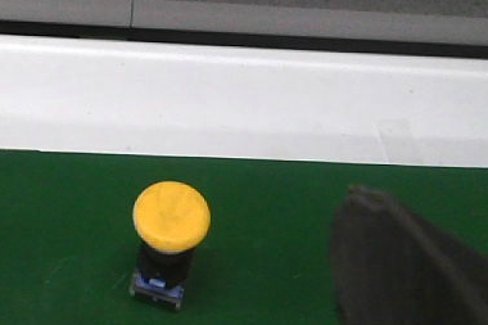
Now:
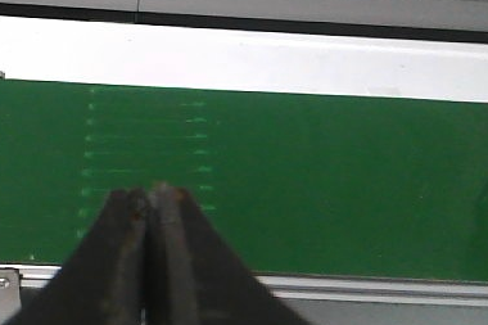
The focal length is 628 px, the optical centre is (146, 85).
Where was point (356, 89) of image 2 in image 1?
[363, 121]
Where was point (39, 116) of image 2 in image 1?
[26, 198]
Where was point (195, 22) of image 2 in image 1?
[193, 38]
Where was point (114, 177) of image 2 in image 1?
[109, 279]
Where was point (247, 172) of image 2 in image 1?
[250, 267]
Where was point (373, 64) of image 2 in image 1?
[381, 89]
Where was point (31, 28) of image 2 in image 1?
[16, 50]
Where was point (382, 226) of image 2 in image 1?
out of view
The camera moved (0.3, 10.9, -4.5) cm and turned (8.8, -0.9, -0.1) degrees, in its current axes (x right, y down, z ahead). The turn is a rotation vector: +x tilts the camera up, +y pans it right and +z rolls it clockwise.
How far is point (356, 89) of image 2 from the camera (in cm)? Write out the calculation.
In image 1: (363, 121)
Lens distortion: small
With the camera's turn undone = (363, 121) rotated by (-8.8, 0.9, 0.1) degrees = (379, 220)
Shift in y = 220 - 89 = 131 px
Pixels from centre = 220 - 85 = 135 px
Depth = (focal length * move down - pixels from centre * move ahead) / shift = (628 * 10.9 - 135 * (-4.5)) / 131 = (6845.2 - (-607.5)) / 131 = 7452.7 / 131 = 56.9 cm
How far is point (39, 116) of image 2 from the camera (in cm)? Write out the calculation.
In image 1: (26, 198)
Lens distortion: small
With the camera's turn undone = (26, 198) rotated by (-8.8, 0.9, 0.1) degrees = (31, 301)
Shift in y = 301 - 116 = 185 px
Pixels from centre = 301 - 85 = 216 px
Depth = (focal length * move down - pixels from centre * move ahead) / shift = (628 * 10.9 - 216 * (-4.5)) / 185 = (6845.2 - (-972)) / 185 = 7817.2 / 185 = 42.3 cm
